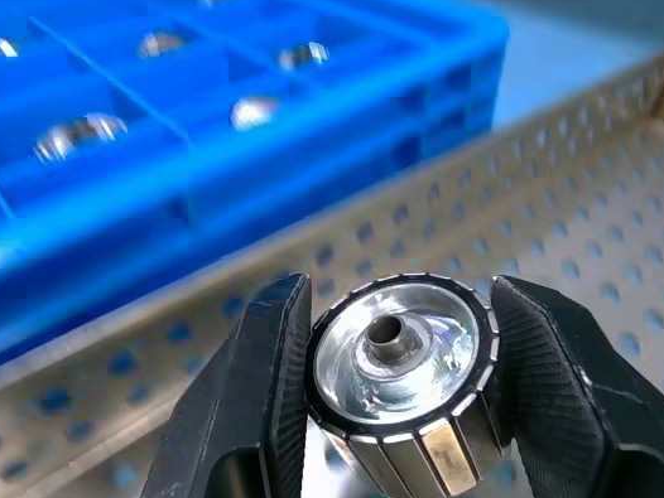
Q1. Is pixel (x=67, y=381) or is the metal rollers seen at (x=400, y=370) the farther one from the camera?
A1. The more distant is pixel (x=67, y=381).

